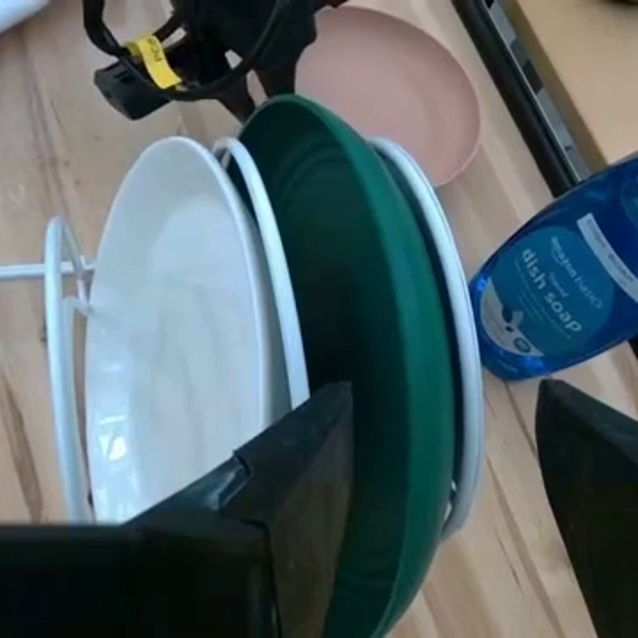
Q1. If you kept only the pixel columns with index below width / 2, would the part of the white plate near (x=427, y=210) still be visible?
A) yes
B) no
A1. B)

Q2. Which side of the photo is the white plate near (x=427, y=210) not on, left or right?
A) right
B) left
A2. B)

